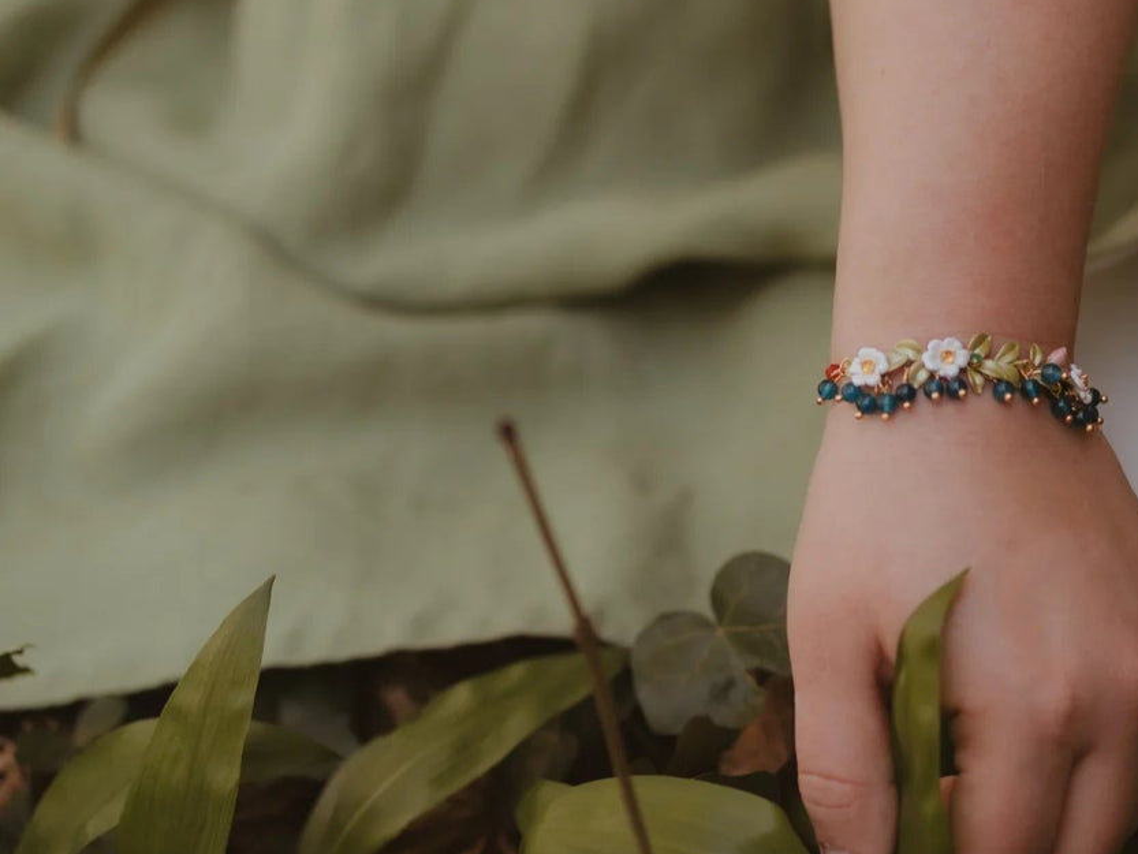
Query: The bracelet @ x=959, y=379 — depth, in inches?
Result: ~18.4in.
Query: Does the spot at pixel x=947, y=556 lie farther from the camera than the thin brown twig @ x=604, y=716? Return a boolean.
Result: True
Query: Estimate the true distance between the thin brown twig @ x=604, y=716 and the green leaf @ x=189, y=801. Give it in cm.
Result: ~14.9cm.
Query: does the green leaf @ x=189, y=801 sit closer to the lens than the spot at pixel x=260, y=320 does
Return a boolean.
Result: True
